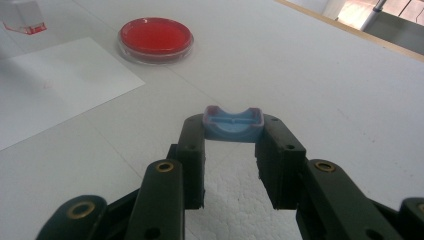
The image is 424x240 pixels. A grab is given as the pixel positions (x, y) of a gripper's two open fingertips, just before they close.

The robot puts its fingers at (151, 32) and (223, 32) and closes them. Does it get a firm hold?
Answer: No

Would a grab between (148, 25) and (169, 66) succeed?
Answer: Yes

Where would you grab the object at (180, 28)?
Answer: [[113, 43], [197, 45]]

